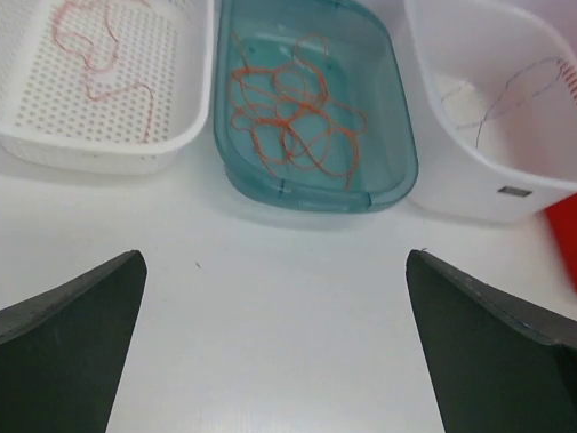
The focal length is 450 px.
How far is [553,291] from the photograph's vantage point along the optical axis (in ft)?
2.065

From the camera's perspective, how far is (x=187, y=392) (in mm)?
420

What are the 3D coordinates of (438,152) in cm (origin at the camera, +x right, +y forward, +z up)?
(17.4, 52.3, 7.4)

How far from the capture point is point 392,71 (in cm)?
62.0

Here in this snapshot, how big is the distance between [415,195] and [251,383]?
0.324 metres

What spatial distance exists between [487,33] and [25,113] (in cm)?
68.2

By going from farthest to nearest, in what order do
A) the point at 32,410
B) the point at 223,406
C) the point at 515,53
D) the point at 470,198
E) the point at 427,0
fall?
the point at 515,53 → the point at 427,0 → the point at 470,198 → the point at 223,406 → the point at 32,410

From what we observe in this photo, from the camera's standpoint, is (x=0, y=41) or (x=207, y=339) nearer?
(x=207, y=339)

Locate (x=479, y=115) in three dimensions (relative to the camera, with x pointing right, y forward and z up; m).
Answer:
(0.323, 0.759, 0.170)

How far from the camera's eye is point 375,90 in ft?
2.163

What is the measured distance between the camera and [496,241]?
640mm

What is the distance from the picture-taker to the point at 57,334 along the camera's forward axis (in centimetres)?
9.1

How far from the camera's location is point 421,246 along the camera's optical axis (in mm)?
592

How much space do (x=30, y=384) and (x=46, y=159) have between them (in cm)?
42.9

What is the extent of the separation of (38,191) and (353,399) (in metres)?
0.395

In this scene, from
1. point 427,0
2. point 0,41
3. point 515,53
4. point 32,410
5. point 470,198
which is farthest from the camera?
point 515,53

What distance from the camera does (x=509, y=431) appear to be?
0.281 feet

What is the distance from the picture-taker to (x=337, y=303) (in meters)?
0.513

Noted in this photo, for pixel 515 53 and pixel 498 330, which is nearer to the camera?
pixel 498 330

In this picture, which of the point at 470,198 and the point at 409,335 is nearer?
the point at 409,335

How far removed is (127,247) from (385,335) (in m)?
0.301

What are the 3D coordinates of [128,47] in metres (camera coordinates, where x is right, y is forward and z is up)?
(-0.215, 0.590, 0.227)
